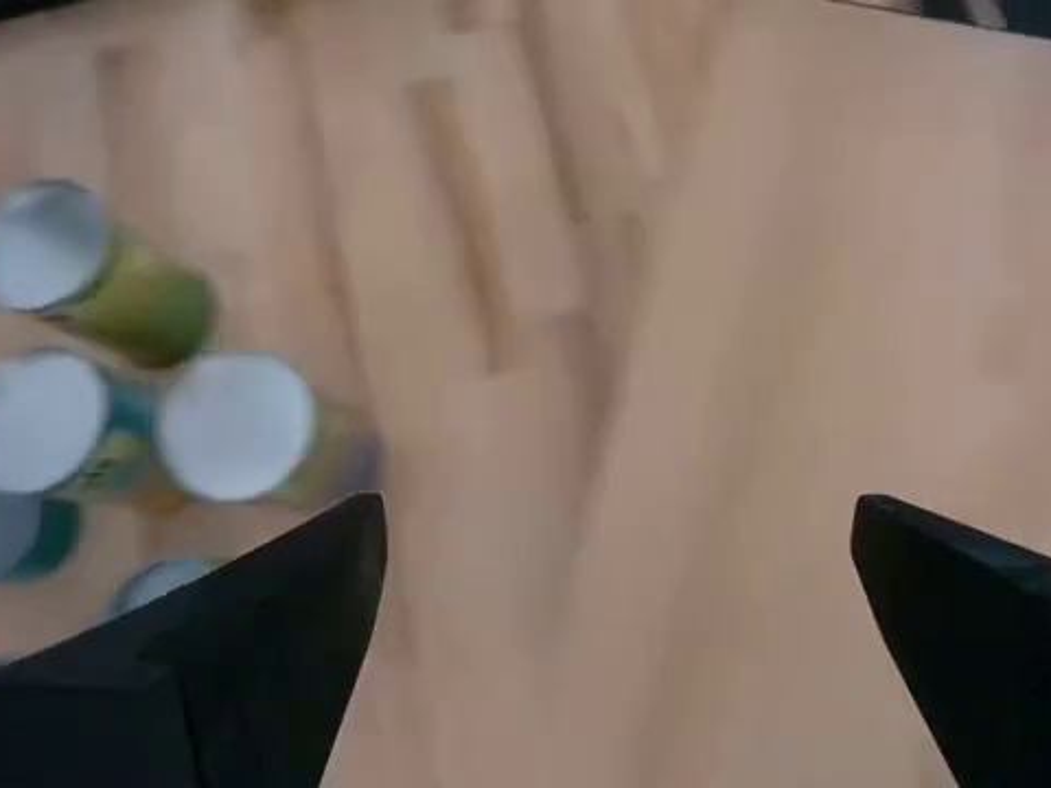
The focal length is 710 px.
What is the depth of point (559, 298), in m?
0.41
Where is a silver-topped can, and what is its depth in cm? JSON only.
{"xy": [259, 441], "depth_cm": 30.3}
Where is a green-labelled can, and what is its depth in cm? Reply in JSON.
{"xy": [66, 270], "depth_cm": 32.7}
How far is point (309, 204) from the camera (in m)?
0.44
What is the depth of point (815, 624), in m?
0.23
